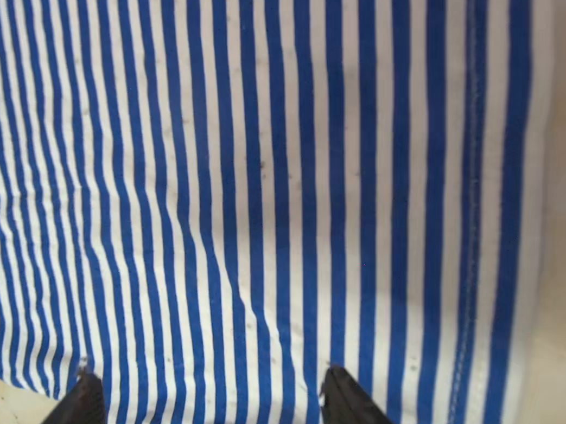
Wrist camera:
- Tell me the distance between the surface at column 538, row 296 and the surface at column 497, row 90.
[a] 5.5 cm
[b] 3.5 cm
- a
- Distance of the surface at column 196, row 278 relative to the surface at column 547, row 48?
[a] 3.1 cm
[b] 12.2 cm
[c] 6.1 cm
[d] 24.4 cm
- b
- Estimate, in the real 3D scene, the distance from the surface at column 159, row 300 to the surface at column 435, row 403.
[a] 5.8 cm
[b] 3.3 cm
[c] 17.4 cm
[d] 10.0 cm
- d
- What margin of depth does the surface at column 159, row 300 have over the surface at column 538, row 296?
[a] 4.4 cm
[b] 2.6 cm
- b
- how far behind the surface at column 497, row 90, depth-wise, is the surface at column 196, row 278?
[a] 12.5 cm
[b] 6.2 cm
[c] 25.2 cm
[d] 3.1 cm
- d
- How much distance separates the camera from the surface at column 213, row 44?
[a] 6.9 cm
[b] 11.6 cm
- b
